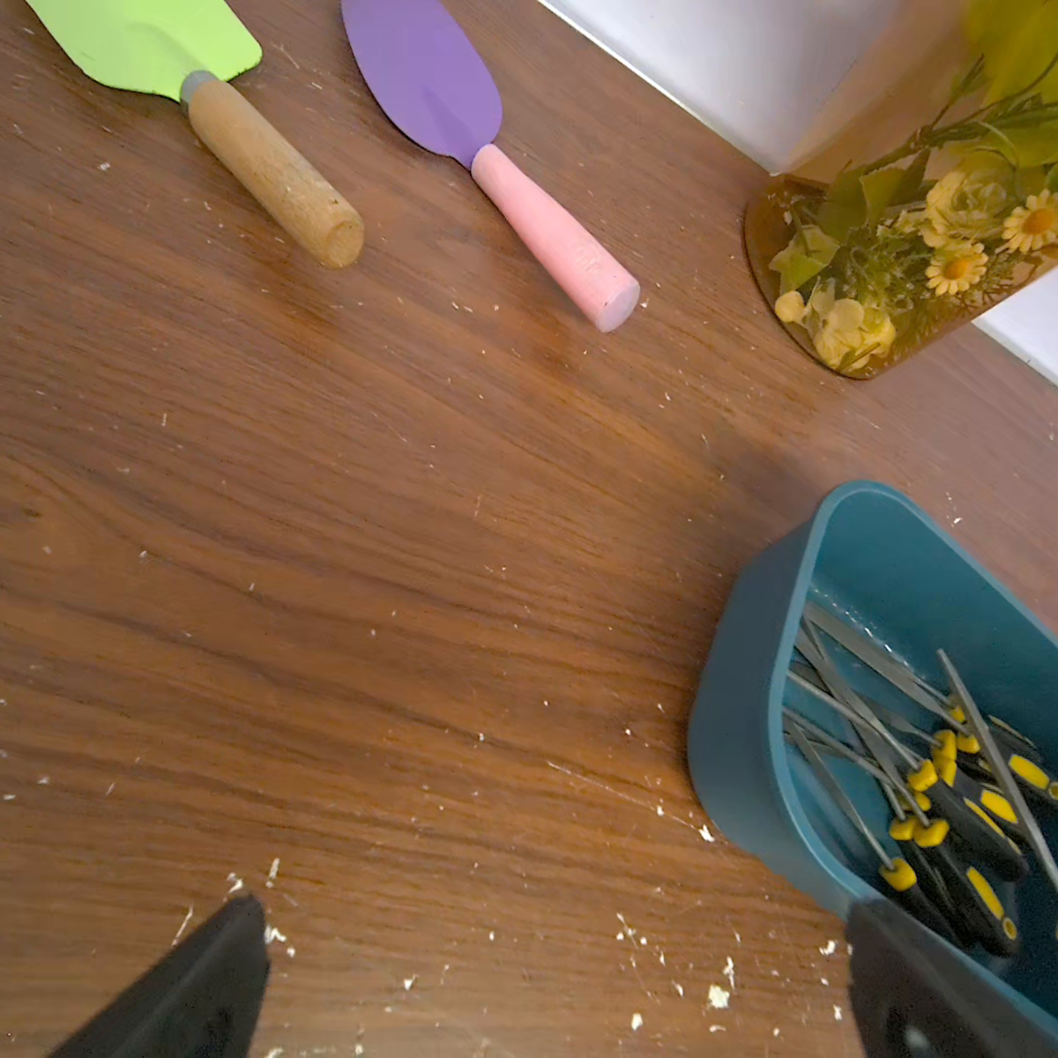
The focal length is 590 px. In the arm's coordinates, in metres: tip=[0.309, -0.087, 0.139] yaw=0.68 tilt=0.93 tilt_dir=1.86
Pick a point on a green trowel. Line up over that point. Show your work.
Green trowel: pixel (174, 49)
Going straight down, the gripper lands at: (379, 864)
Error right in the image ≈ -0.114 m
Error up in the image ≈ 0.285 m
Image right, in the arm's axes = (cos(yaw), sin(yaw)) = (cos(0.68), sin(0.68)) = (0.778, 0.629)
Image up, in the arm's axes = (-sin(yaw), cos(yaw)) = (-0.629, 0.778)
Move = error right × image right + error up × image up = -0.114 × (0.778, 0.629) + 0.285 × (-0.629, 0.778) = (-0.268, 0.150) m
Target = tip + move = (0.309, -0.087) + (-0.268, 0.150) = (0.041, 0.063) m
Distance to move = √((-0.268)² + 0.150²) = 0.307 m
Lined up before moving (within 0.02 m)? 0.307 ≥ 0.02, so no
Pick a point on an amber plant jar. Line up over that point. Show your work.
Amber plant jar: pixel (991, 152)
Going straight down, the gripper lands at: (379, 864)
Error right in the image ≈ 0.221 m
Error up in the image ≈ 0.283 m
Image right, in the arm's axes = (cos(yaw), sin(yaw)) = (cos(0.68), sin(0.68)) = (0.778, 0.629)
Image up, in the arm's axes = (-sin(yaw), cos(yaw)) = (-0.629, 0.778)
Move = error right × image right + error up × image up = 0.221 × (0.778, 0.629) + 0.283 × (-0.629, 0.778) = (-0.006, 0.359) m
Target = tip + move = (0.309, -0.087) + (-0.006, 0.359) = (0.303, 0.272) m
Distance to move = √((-0.006)² + 0.359²) = 0.359 m
Lined up before moving (within 0.02 m)? 0.359 ≥ 0.02, so no
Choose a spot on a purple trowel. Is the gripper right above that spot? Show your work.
Purple trowel: pixel (420, 63)
Going straight down, the gripper lands at: (379, 864)
Error right in the image ≈ -0.018 m, after correcting for the viewing angle (in raw pixels, the point is right of the landing spot)
Error up in the image ≈ 0.340 m
Image right, in the arm's axes = (cos(yaw), sin(yaw)) = (cos(0.68), sin(0.68)) = (0.778, 0.629)
Image up, in the arm's axes = (-sin(yaw), cos(yaw)) = (-0.629, 0.778)
Move = error right × image right + error up × image up = -0.018 × (0.778, 0.629) + 0.340 × (-0.629, 0.778) = (-0.228, 0.253) m
Target = tip + move = (0.309, -0.087) + (-0.228, 0.253) = (0.081, 0.166) m
Distance to move = √((-0.228)² + 0.253²) = 0.341 m
Lined up (within 0.02 m)? 0.341 ≥ 0.02, so no
